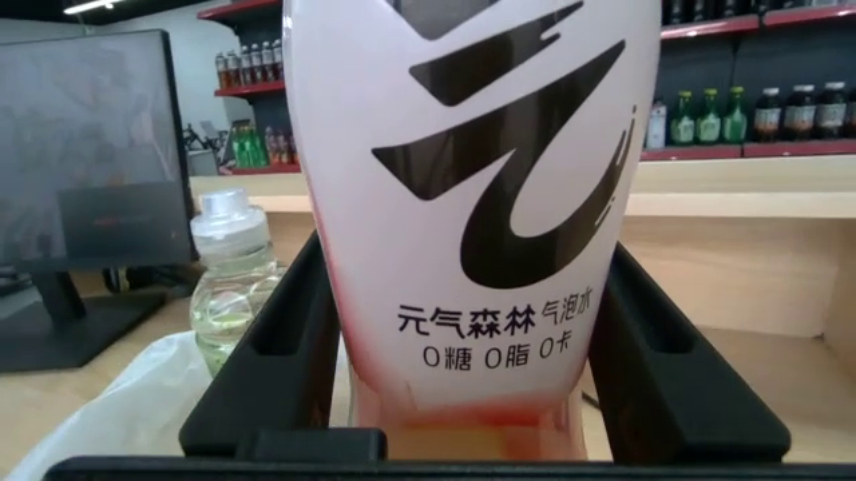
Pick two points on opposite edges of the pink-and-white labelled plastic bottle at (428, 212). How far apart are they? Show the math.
Real span ~ 5.3 cm
Edge pixels: (314, 212), (622, 212)
Span in pixels = 622 - 314 = 308 px
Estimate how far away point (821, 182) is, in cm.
33.8
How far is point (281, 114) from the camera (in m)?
2.274
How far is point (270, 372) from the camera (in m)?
0.077
